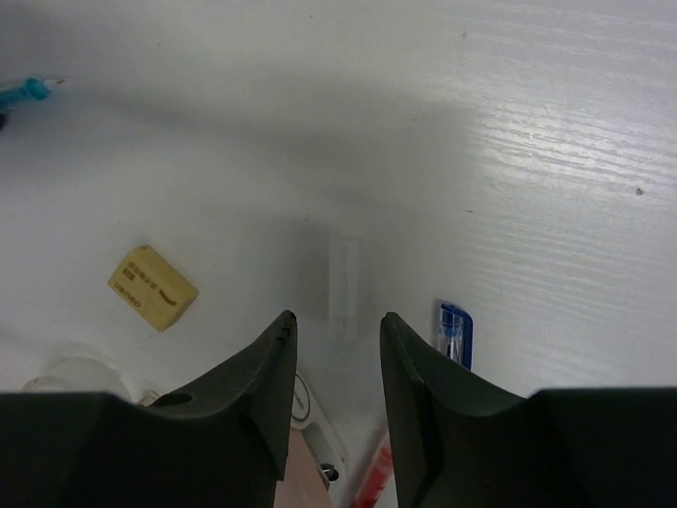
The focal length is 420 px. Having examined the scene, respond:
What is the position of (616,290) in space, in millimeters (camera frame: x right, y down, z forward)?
(97, 12, 147)

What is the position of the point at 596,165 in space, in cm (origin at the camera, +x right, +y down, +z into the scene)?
(8.5, -3.1, 13.8)

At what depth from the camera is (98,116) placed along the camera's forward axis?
0.563ft

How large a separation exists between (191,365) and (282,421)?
10.1 cm

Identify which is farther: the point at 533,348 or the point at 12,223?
the point at 12,223

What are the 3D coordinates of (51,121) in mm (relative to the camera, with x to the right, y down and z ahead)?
(-126, -58, 177)

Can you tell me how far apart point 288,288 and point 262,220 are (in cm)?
3.0

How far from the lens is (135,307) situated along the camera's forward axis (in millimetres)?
178

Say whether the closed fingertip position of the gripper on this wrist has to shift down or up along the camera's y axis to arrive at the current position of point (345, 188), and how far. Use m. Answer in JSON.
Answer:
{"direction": "up", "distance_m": 0.049}

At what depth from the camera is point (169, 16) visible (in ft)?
0.510

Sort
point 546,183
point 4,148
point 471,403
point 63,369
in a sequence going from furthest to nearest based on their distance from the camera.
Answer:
1. point 63,369
2. point 4,148
3. point 546,183
4. point 471,403

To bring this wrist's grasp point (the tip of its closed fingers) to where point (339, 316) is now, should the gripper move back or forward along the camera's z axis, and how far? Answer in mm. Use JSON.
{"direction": "forward", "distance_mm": 23}

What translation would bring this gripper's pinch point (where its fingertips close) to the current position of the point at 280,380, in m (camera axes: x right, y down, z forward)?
(-0.014, 0.009, -0.041)

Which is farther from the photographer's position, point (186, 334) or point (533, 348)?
point (186, 334)

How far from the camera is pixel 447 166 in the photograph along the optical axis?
0.148 m

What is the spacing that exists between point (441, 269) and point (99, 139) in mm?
151

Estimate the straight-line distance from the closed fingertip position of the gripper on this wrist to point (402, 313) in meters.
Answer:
0.030

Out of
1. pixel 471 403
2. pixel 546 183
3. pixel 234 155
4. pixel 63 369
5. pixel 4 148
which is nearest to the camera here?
pixel 471 403

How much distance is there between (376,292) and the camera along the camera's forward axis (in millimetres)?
166

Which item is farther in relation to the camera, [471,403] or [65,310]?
[65,310]

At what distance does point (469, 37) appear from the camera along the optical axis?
0.137 m

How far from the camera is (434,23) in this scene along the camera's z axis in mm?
138

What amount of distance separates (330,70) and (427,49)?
0.034m

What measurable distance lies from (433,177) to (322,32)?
0.212 feet

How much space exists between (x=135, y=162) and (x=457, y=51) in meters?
0.133

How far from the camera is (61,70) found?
0.558 ft

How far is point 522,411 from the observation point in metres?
0.040
